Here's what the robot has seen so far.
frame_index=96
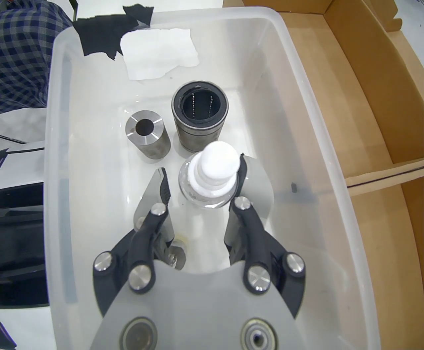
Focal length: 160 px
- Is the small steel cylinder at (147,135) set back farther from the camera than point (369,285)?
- Yes
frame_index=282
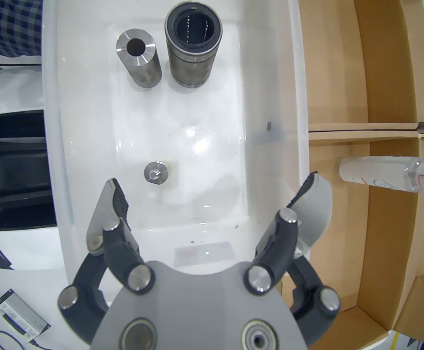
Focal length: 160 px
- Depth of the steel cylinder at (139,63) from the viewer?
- About 14.4 centimeters
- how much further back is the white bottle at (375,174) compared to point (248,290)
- About 13.3 centimeters
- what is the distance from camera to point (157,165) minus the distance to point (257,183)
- About -4.5 centimeters
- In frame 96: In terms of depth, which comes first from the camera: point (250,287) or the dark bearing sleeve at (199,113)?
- Point (250,287)
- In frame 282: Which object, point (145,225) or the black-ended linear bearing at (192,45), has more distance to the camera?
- Point (145,225)
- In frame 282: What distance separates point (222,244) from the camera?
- About 23.4 centimeters
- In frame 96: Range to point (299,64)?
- About 12.4 centimeters
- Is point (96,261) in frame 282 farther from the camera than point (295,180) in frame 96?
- No
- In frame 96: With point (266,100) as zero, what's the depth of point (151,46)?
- About -2.5 centimeters
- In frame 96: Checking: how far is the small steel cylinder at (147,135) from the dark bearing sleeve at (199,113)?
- About 5.8 centimeters
